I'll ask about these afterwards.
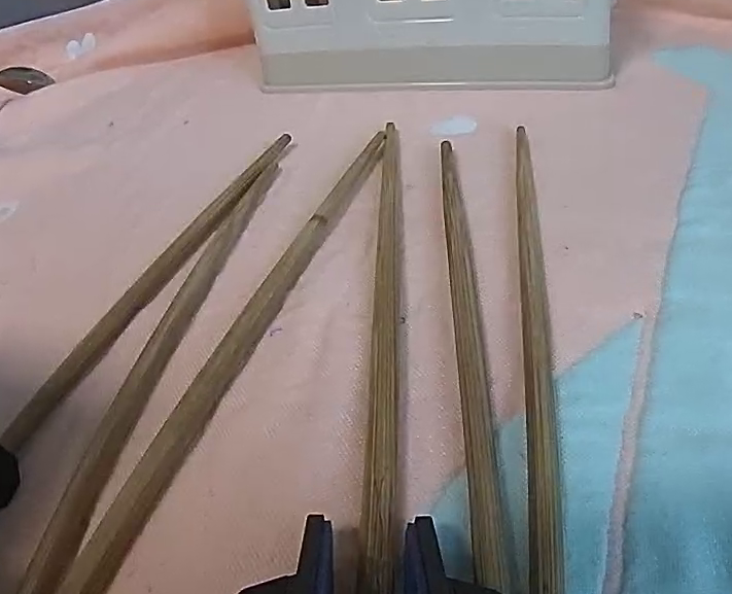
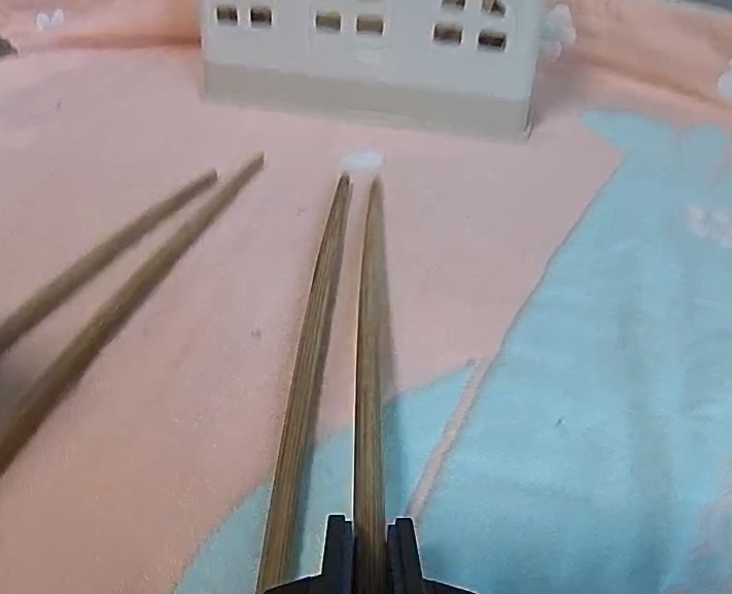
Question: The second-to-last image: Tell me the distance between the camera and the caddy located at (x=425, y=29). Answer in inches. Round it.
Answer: 12

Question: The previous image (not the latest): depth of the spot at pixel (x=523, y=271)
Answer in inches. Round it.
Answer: 7

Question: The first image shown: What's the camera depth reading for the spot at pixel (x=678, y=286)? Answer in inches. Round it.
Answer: 7

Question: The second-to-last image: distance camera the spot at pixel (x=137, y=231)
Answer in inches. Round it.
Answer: 10

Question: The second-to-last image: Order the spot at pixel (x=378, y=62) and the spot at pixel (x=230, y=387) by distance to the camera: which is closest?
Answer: spot at pixel (x=230, y=387)

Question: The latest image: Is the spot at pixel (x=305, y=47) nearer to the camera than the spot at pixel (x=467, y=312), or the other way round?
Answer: spot at pixel (x=467, y=312)

